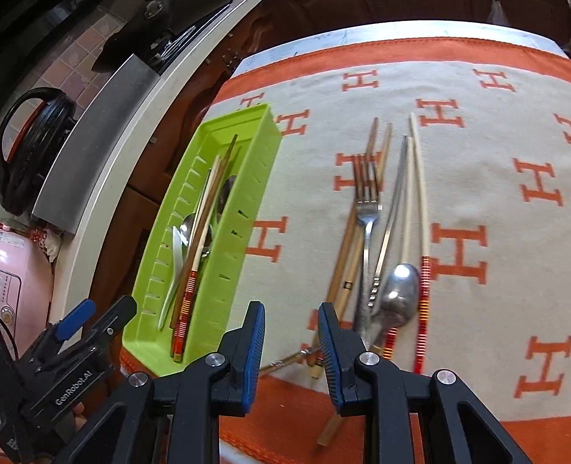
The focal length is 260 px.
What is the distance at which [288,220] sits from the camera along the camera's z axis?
0.243 meters

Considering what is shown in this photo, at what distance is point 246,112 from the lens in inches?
11.13

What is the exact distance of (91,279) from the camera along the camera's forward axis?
296 mm

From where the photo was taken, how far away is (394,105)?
0.238 metres

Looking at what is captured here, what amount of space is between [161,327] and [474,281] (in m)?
0.318

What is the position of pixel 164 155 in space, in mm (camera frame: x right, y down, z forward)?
(-224, -143, 424)

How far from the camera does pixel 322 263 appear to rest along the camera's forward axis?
21.0 centimetres

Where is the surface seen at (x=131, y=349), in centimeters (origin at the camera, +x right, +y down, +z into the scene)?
(-16.8, 12.4, 22.0)

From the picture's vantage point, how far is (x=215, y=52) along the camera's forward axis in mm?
484

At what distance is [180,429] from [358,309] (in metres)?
0.155

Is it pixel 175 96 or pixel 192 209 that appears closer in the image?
pixel 192 209

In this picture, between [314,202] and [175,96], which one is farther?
[175,96]

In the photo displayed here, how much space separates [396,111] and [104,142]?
1.463ft

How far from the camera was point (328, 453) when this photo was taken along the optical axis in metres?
0.140

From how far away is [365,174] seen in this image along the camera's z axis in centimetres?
22.2

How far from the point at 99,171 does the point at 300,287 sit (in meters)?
0.386

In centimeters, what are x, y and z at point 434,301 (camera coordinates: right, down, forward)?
(10.6, 4.8, 15.5)

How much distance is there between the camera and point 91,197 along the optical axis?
0.324 metres

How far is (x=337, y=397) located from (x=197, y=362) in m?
0.046

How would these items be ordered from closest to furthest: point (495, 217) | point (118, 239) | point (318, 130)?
1. point (495, 217)
2. point (318, 130)
3. point (118, 239)

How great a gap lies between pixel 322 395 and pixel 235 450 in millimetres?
110

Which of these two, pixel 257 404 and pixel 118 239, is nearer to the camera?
pixel 257 404

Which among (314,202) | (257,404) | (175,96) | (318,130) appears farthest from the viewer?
(175,96)
